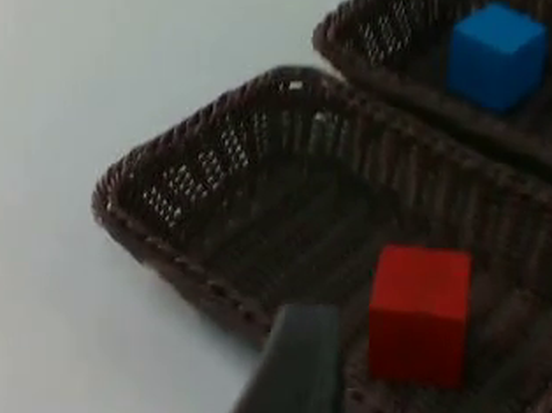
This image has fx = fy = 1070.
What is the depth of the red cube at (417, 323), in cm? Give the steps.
Real size ≈ 7.2 cm
Edge pixels: (412, 384), (424, 248)
Size in pixels = √((424 - 412)² + (384 - 248)²) = 137 px
Distance = focal length × real size / size in pixels = 1070 × 7.2 / 137 = 56.2 cm
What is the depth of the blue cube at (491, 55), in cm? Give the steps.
Real size ≈ 7.6 cm
Edge pixels: (449, 34), (541, 80)
Size in pixels = √((541 - 449)² + (80 - 34)²) = 103 px
Distance = focal length × real size / size in pixels = 1070 × 7.6 / 103 = 79.0 cm
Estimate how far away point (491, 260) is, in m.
0.64
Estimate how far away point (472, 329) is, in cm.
60.2
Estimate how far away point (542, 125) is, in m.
0.74
